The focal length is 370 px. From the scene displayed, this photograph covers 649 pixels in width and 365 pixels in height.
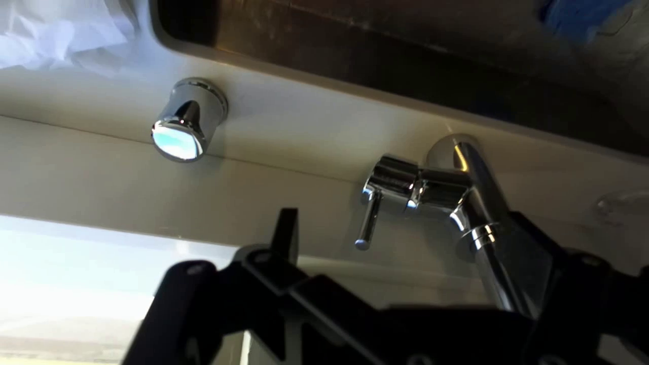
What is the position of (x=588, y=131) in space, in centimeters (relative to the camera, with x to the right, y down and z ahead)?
(31.2, -6.3, 44.4)

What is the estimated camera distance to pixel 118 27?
25.4 centimetres

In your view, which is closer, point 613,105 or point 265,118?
point 265,118

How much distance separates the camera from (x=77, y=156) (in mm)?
315

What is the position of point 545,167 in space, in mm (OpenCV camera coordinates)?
(229, -18, 391)

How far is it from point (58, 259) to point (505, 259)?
324mm

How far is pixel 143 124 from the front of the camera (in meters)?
0.334

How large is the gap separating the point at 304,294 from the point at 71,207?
268 mm

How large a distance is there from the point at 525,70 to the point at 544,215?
0.641 ft

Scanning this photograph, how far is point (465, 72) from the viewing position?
45.8cm

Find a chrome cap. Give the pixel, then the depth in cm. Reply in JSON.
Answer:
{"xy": [189, 119], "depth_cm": 27.7}

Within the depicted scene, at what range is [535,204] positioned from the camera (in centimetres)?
43.0

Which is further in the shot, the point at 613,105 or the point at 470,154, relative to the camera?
the point at 613,105

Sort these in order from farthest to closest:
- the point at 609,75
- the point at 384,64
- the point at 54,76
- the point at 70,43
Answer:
the point at 609,75, the point at 384,64, the point at 54,76, the point at 70,43

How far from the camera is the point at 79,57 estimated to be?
262mm

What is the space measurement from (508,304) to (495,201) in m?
0.088

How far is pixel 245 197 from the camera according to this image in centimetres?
33.8

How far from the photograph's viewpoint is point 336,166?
14.91 inches
